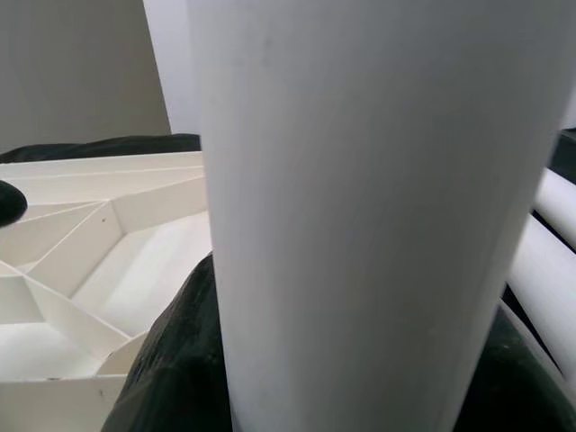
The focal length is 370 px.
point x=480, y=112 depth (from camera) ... 41 mm
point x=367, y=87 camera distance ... 40 mm
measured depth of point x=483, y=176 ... 45 mm
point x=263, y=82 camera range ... 42 mm
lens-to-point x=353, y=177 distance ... 43 mm
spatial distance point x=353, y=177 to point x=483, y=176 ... 17 mm
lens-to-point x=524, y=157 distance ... 46 mm
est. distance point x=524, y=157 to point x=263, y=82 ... 34 mm
